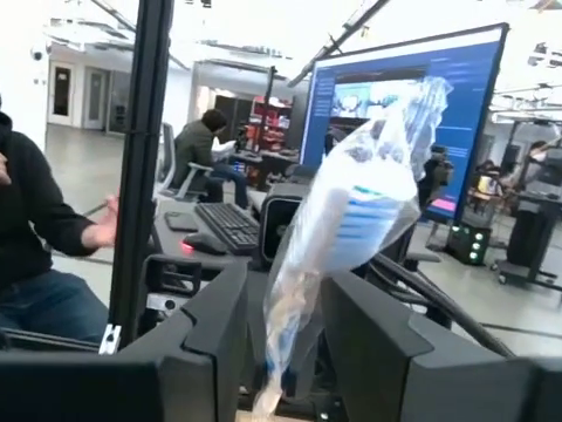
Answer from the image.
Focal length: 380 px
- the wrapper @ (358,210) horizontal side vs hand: Right.
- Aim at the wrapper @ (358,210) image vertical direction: Up.
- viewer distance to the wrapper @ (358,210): 9 cm.
